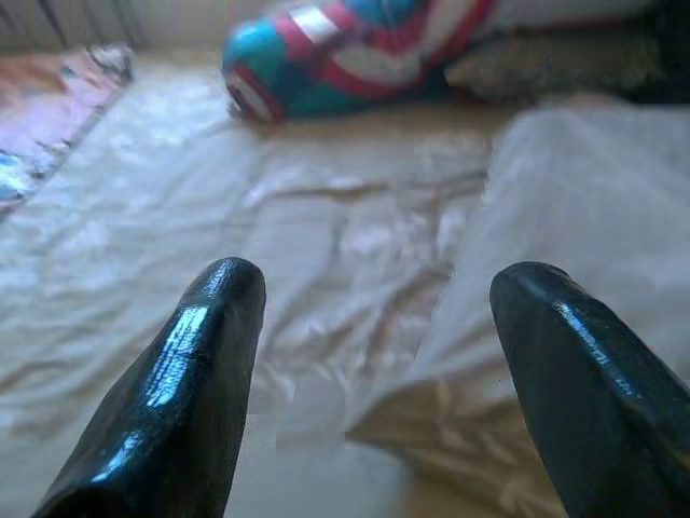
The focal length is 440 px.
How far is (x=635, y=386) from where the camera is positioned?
0.198 ft

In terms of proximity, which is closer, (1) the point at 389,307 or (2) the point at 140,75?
(1) the point at 389,307

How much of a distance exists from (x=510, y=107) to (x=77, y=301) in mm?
844

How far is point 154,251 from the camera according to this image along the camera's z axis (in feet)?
2.05

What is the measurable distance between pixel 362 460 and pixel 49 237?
57.2cm

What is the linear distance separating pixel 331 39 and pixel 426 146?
0.902 feet

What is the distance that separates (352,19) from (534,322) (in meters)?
0.89

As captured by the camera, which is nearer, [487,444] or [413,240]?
[487,444]

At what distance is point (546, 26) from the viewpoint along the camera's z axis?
0.81m

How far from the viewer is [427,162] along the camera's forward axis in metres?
0.77

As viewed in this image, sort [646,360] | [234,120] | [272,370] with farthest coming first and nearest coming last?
[234,120] > [272,370] > [646,360]

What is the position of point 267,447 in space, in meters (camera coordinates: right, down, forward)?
(-0.073, 0.169, 0.398)

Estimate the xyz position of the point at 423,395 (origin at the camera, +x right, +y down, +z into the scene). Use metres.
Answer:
(0.056, 0.101, 0.328)

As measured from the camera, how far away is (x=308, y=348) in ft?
1.57

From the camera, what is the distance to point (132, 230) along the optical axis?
0.66 metres

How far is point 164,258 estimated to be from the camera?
2.013 feet

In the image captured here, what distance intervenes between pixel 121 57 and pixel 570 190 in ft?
3.65

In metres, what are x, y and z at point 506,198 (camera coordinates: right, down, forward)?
(0.191, -0.075, 0.532)

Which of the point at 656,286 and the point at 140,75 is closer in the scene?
the point at 656,286

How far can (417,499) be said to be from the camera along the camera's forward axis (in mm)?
357

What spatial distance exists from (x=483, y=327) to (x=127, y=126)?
2.889 ft

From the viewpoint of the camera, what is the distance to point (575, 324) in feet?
0.24

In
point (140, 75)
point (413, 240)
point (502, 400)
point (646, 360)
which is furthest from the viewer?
point (140, 75)
